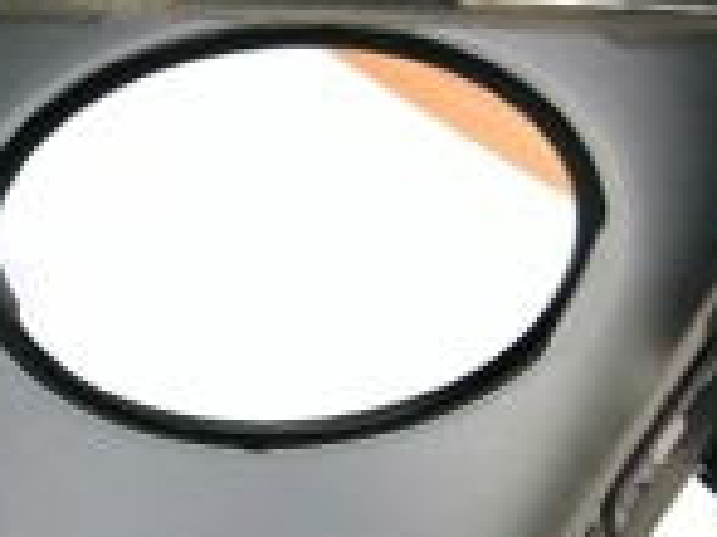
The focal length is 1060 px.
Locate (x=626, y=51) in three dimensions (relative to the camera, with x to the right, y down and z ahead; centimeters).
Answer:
(1.5, -1.3, 6.4)

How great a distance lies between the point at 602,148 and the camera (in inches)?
2.75

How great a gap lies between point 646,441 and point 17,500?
5.3 cm

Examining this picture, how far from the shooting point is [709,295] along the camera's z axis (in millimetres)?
80

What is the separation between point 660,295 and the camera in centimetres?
8.0

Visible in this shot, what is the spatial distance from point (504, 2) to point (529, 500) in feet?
0.167

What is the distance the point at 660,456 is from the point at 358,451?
2.5cm

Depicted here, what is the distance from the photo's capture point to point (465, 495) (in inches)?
3.76

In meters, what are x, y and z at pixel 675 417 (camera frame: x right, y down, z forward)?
(0.025, 0.012, 0.090)

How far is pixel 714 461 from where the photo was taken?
0.099 metres

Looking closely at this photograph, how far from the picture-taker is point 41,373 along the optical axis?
0.262 feet

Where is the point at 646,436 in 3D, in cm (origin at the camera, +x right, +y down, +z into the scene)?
(2.3, 1.4, 9.2)

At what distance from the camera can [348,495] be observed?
3.71 inches

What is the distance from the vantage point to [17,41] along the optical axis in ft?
0.193

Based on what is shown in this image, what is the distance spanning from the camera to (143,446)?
0.087m
